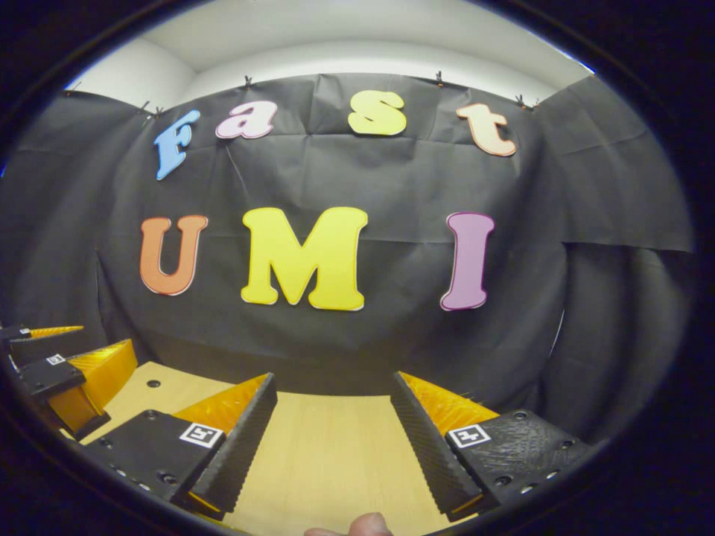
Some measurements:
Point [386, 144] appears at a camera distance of 60.1 cm.
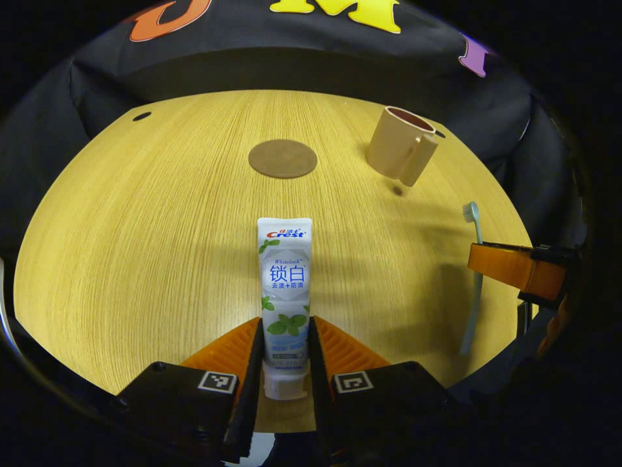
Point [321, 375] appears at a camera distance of 7.3 cm.
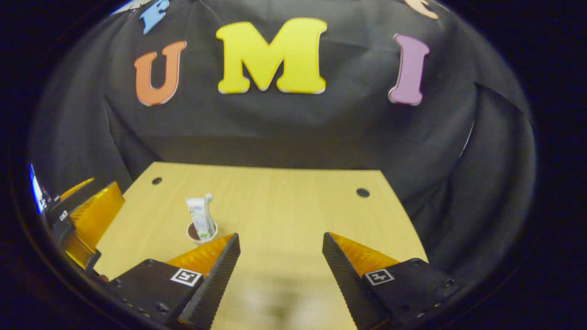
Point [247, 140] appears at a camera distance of 57.9 cm.
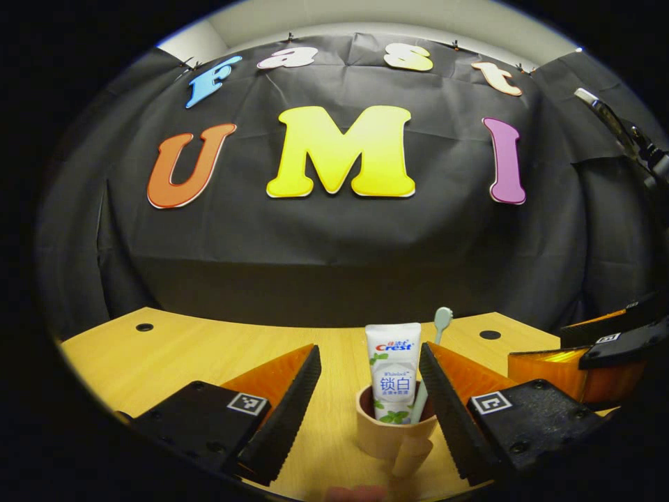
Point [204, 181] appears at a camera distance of 47.2 cm.
